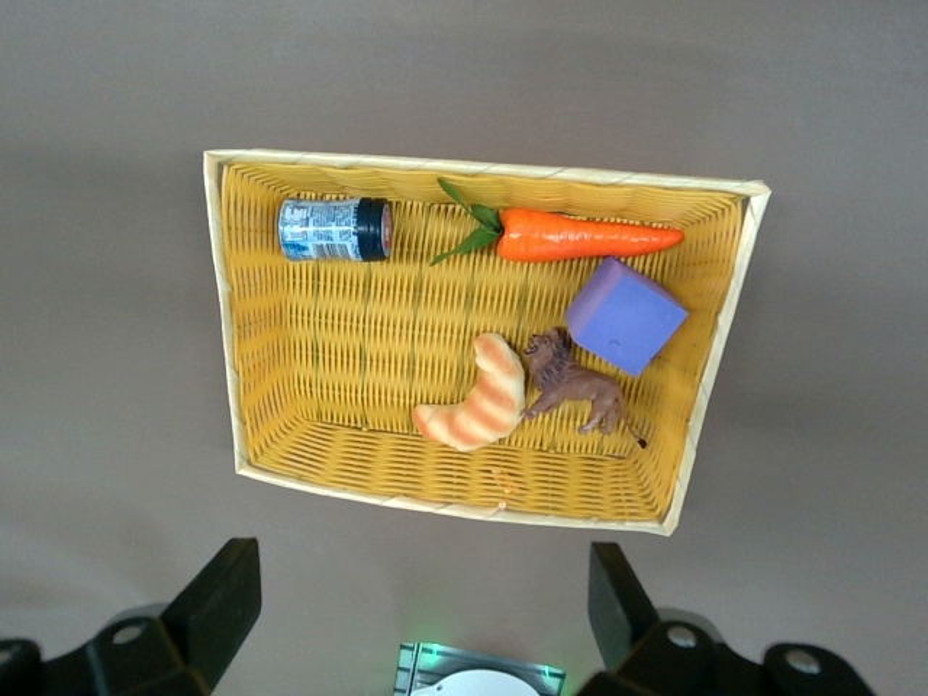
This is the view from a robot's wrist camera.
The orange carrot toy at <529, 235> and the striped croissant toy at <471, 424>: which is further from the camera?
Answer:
The striped croissant toy is further away.
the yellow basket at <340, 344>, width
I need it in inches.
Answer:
Looks like 15.1 inches.
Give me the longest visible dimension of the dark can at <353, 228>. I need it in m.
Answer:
Roughly 0.083 metres at its longest.
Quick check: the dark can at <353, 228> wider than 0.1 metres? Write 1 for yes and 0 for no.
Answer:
0
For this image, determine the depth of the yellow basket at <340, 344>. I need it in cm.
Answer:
Its depth is about 50.5 centimetres.
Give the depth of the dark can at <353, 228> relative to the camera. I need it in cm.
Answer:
The dark can at <353, 228> sits about 41.3 centimetres away.
